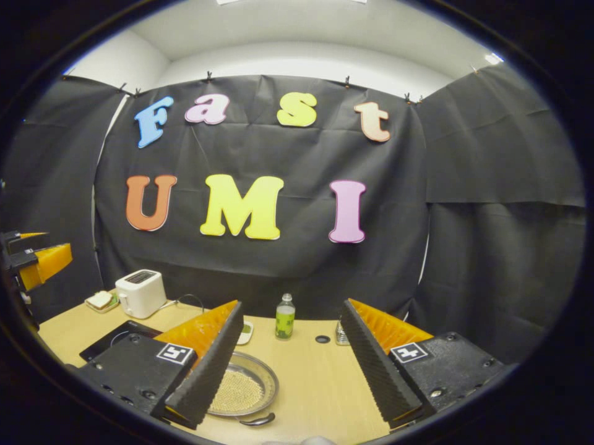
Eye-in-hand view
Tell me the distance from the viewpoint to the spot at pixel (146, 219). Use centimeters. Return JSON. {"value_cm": 73.6}
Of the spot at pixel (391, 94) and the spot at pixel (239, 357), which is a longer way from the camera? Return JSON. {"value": "spot at pixel (391, 94)"}
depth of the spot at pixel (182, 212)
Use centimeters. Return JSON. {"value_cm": 78.0}
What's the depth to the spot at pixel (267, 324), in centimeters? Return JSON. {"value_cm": 67.4}
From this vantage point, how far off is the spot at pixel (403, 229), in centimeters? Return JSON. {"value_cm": 88.2}
